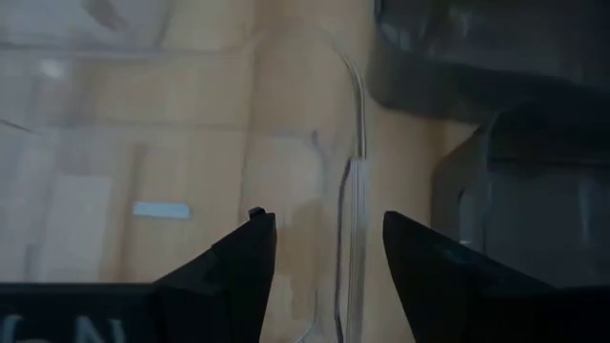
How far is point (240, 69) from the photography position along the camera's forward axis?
0.227 m

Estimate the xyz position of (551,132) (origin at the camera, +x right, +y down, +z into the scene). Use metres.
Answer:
(0.157, -0.027, 0.197)

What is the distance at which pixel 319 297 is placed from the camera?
207 mm

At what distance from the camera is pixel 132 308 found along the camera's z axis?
33mm

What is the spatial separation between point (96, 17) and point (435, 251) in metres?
0.285

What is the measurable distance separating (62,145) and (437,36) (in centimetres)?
28.5

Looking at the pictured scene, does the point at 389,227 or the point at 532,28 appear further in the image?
the point at 532,28

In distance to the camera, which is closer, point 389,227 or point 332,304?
point 389,227

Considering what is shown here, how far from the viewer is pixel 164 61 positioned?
0.229 metres

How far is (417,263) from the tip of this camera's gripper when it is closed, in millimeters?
35

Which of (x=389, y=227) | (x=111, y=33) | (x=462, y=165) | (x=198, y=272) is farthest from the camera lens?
(x=111, y=33)

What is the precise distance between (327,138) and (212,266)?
0.165m

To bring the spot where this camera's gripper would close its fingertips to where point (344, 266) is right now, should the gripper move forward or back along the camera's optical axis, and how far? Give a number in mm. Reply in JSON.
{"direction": "forward", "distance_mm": 100}

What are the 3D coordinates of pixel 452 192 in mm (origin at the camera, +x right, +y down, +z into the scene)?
(94, 12, 199)

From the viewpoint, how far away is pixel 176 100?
0.738 ft

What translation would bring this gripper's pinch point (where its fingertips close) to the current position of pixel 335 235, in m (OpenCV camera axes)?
(0.009, 0.023, 0.102)

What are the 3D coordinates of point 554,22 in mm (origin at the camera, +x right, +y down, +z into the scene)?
(181, -112, 224)

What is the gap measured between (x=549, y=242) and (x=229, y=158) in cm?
22.5

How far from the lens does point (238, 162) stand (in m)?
0.219

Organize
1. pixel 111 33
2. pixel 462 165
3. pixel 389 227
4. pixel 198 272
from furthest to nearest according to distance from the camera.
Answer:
pixel 111 33 → pixel 462 165 → pixel 389 227 → pixel 198 272

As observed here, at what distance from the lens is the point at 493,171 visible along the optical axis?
0.211m

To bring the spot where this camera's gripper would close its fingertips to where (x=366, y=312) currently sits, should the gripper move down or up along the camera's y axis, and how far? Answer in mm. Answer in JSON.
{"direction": "down", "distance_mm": 73}

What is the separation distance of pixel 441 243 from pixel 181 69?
21.9cm

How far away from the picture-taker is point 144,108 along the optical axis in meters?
0.225

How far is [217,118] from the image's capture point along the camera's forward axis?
0.732ft

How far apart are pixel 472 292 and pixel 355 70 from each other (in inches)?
7.62

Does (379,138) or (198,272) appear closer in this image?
(198,272)
